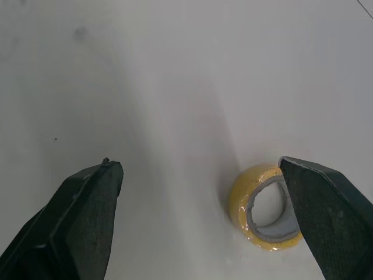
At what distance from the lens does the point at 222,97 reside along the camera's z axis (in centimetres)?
13.9

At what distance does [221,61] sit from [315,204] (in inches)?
3.85

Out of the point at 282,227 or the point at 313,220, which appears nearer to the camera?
the point at 313,220

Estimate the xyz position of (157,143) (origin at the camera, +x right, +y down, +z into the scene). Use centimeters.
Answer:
(-1.6, 0.2, 13.1)

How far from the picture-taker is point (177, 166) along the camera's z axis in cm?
13.2

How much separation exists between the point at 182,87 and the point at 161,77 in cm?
1.3

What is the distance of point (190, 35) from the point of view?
13.8 cm

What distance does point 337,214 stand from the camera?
0.207 feet

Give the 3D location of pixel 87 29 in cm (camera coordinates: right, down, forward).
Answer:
(-5.4, -6.1, 12.8)

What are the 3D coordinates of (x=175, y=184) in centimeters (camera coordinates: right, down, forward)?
(-0.6, 2.6, 13.1)

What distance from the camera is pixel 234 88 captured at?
0.14 metres

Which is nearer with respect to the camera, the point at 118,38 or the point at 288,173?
the point at 288,173

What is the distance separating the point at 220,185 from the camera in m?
0.14

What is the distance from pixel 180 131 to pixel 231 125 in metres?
0.03

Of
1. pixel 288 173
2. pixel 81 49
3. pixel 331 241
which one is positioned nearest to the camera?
pixel 331 241

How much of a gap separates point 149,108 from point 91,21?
5.8cm

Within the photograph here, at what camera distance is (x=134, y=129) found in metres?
0.13

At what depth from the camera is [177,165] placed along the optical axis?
132mm

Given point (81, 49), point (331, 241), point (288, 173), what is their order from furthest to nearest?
point (81, 49)
point (288, 173)
point (331, 241)

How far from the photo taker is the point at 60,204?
60mm

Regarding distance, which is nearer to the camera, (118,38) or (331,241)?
(331,241)

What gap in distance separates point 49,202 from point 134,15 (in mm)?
114

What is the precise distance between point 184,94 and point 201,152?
3.5cm
